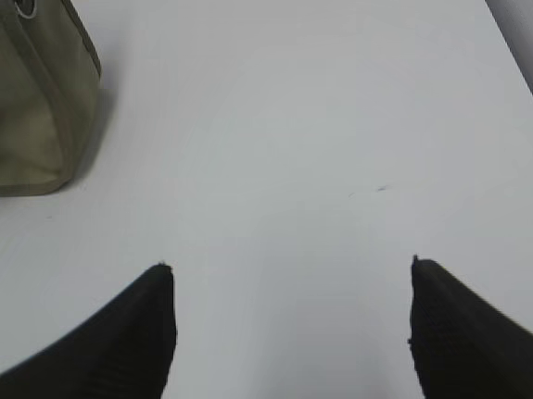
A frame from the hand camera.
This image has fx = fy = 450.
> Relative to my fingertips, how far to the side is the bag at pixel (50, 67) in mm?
left by 196 millimeters
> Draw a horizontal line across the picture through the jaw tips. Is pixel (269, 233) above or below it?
above
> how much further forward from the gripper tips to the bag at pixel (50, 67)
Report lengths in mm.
approximately 299 millimeters
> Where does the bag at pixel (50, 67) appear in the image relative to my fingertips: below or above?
above
